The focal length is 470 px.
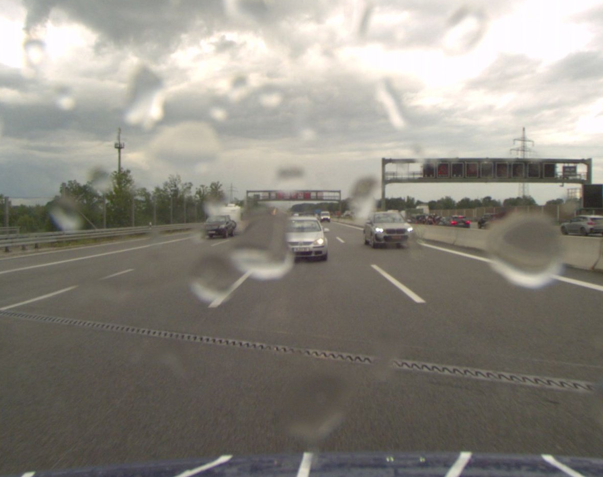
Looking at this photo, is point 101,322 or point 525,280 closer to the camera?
point 101,322

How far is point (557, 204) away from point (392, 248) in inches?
2302

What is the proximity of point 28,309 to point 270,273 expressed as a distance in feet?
19.9

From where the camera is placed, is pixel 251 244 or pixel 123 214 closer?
pixel 251 244

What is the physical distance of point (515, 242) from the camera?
15.5 meters

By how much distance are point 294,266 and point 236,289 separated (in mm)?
4343

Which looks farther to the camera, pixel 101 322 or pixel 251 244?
pixel 251 244

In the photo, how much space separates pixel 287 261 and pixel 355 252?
4.46m

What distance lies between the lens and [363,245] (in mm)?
22222

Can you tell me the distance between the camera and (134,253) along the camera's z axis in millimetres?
22210

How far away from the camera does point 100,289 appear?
11.1m

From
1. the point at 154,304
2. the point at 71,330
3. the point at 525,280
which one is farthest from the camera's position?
the point at 525,280

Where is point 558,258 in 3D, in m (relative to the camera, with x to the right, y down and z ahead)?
(7.18, 0.56, 12.86)

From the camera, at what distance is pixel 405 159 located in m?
56.3

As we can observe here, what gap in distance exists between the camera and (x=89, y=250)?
978 inches

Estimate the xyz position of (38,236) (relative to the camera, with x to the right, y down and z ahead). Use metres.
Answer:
(-14.10, -0.13, 25.36)

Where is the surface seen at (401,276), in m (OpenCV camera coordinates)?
(2.47, 0.93, 11.35)

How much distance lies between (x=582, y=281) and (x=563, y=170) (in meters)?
54.0

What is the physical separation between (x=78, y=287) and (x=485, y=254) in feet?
42.8

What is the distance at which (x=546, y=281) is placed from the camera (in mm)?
10231

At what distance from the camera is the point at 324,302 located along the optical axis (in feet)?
28.7

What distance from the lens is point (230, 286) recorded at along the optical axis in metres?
11.1

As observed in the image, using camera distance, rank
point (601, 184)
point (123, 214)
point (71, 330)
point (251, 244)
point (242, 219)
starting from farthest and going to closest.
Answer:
1. point (123, 214)
2. point (601, 184)
3. point (242, 219)
4. point (251, 244)
5. point (71, 330)
